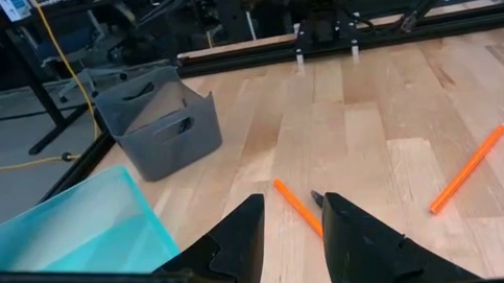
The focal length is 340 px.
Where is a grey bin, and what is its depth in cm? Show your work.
Location: (162, 141)
Edges: (117, 142), (211, 95)
Apparent size = √((211 − 117)² + (142 − 95)²) = 105 px
Real size ≈ 13.0 cm
Distance from the camera = focal length × real size ÷ apparent size = 340 × 13.0 ÷ 105 = 42.1 cm
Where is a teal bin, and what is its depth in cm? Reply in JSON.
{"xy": [92, 231], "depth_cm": 39.7}
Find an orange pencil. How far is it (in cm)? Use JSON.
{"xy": [435, 207], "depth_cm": 31.5}
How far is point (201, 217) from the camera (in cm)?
38.4
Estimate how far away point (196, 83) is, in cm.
71.8
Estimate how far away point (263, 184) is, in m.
0.407
